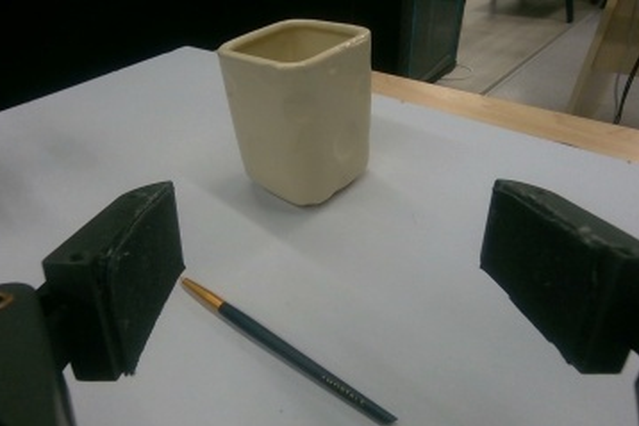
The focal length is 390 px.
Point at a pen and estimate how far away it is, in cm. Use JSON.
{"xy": [227, 311], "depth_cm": 21.7}
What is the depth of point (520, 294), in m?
0.087
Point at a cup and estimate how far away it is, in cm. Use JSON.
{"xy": [295, 66], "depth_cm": 21.6}
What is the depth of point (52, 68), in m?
0.633
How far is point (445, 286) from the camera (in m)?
0.222
